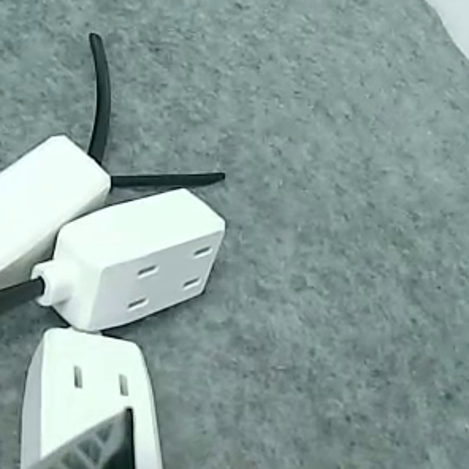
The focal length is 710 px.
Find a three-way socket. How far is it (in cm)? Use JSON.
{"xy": [137, 255], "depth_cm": 18.3}
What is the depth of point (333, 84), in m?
0.325
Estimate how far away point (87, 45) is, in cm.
26.4
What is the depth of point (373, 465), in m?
0.229
